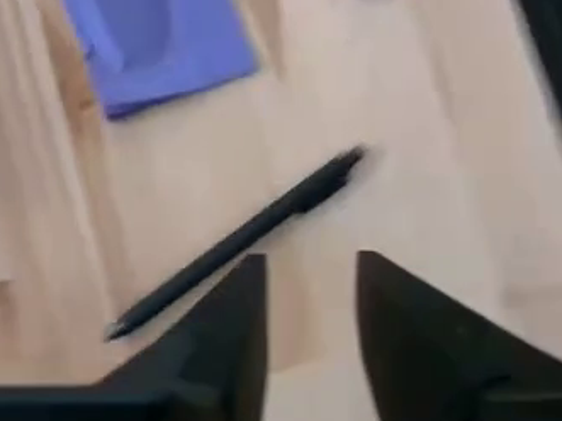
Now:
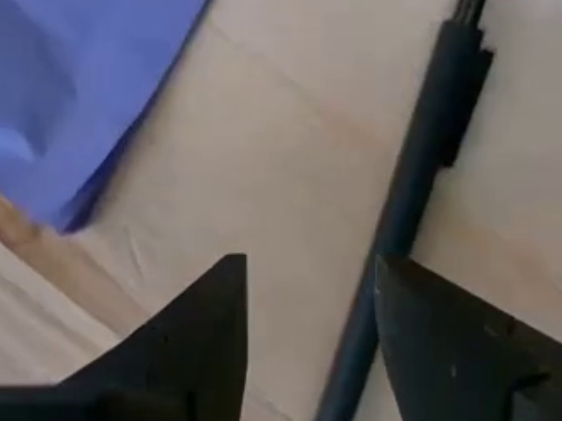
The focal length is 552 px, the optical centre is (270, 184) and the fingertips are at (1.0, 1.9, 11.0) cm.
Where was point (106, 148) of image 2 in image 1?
[161, 93]
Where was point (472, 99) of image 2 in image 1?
[327, 195]
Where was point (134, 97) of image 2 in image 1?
[189, 82]
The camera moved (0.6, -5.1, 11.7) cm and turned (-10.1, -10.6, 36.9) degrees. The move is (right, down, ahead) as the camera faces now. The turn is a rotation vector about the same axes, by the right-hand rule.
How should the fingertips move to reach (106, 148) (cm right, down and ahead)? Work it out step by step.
Same point in image 1: (161, 93)
Lens distortion: small
Corrected for the turn = (161, 93) rotated by (10.1, 10.6, -36.9) degrees = (193, 54)
Disparity in y = 54 - 148 = -94 px
Pixels from centre = 54 - 184 = -130 px
Depth = (focal length * move down - pixels from centre * move ahead) / disparity = (552 * (-5.1) - (-130) * 11.7) / (-94) = (-2815.2 - (-1521)) / (-94) = -1294.2 / (-94) = 13.8 cm
Right of the camera = (x - centre x) * depth / focal length = (106 - 270) * 13.8 / 552 = -4.1 cm
Down from the camera = (y - centre y) * depth / focal length = (148 - 184) * 13.8 / 552 = -0.9 cm
From the fingertips = (right, down, depth) - fingertips = (-4.1, -0.9, 13.8) - (1.0, 1.9, 11.0) = (-5.1, -2.8, 2.8) cm
Would the fingertips close on that exact spot? no
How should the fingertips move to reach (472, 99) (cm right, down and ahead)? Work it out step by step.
Same point in image 1: (327, 195)
Lens distortion: small
Corrected for the turn = (327, 195) rotated by (10.1, 10.6, -36.9) degrees = (392, 30)
Disparity in x = 392 - 472 = -80 px
Pixels from centre = 392 - 270 = 122 px
Depth = (focal length * move right - pixels from centre * move ahead) / disparity = (552 * 0.6 - 122 * 11.7) / (-80) = (331.2 - 1427.4) / (-80) = -1096.2 / (-80) = 13.7 cm
Right of the camera = (x - centre x) * depth / focal length = (472 - 270) * 13.7 / 552 = 5.0 cm
Down from the camera = (y - centre y) * depth / focal length = (99 - 184) * 13.7 / 552 = -2.1 cm
From the fingertips = (right, down, depth) - fingertips = (5.0, -2.1, 13.7) - (1.0, 1.9, 11.0) = (4.0, -4.0, 2.7) cm
Would the fingertips close on that exact spot? no
